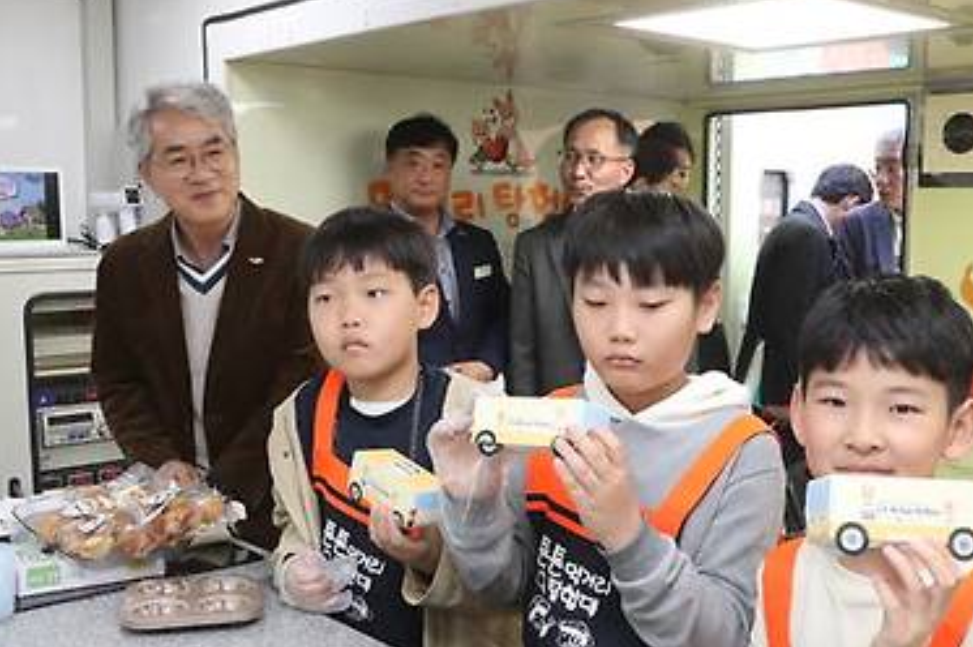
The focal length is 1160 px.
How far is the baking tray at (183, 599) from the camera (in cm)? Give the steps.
Edges: (117, 610), (266, 596)
Real size ≈ 24.2 cm
Size in the image = √((266 - 117)² + (610 - 596)²) = 150 px
Distance from the camera = focal length × real size / size in the image = 1160 × 24.2 / 150 = 187.1 cm
